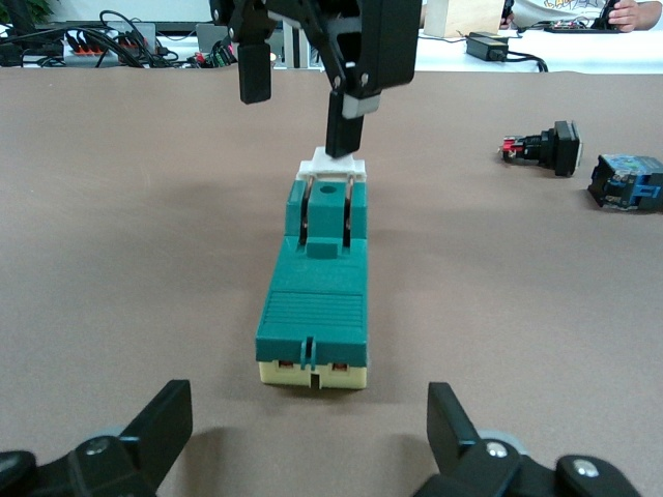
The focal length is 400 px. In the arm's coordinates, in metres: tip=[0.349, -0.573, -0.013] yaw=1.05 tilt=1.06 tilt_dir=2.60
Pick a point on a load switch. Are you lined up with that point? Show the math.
Load switch: at (316, 300)
Where the gripper would land if lowered straight down: (309, 404)
Gap right in the image ≈ 0.003 m
Gap up in the image ≈ 0.027 m
Image right, in the arm's axes = (cos(yaw), sin(yaw)) = (cos(1.05), sin(1.05)) = (0.498, 0.867)
Image up, in the arm's axes = (-sin(yaw), cos(yaw)) = (-0.867, 0.498)
Move = gap right × image right + gap up × image up = 0.003 × (0.498, 0.867) + 0.027 × (-0.867, 0.498) = (-0.022, 0.016) m
New position = tip + move = (0.349, -0.573) + (-0.022, 0.016) = (0.327, -0.557) m
Distance to move = √((-0.022)² + 0.016²) = 0.027 m
Lined up (within 0.02 m)? 0.027 ≥ 0.02, so no
